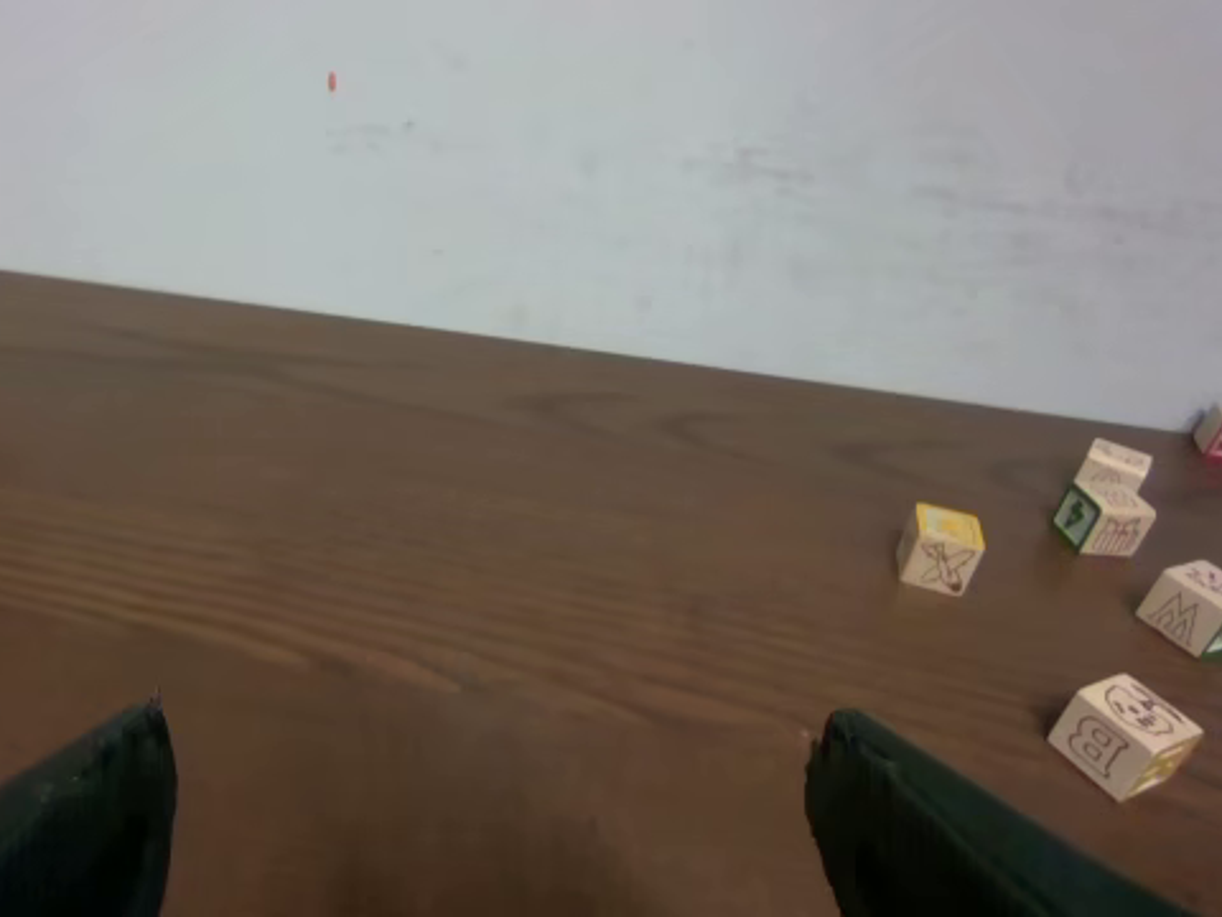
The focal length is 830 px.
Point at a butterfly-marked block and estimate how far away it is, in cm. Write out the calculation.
Position in the image: (943, 543)
Endpoints: (931, 586), (951, 510)
Size in pixels = √((951 - 931)² + (586 - 510)²) = 79 px
Physical size ≈ 3.8 cm
Distance = focal length · physical size / size in pixels = 830 · 3.8 / 79 = 39.9 cm
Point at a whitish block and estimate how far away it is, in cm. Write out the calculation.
Position in the image: (1126, 737)
Endpoints: (1092, 778), (1155, 694)
Size in pixels = √((1155 - 1092)² + (778 - 694)²) = 105 px
Physical size ≈ 3.9 cm
Distance = focal length · physical size / size in pixels = 830 · 3.9 / 105 = 30.8 cm
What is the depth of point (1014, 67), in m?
0.487
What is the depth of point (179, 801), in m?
0.273
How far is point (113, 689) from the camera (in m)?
0.310
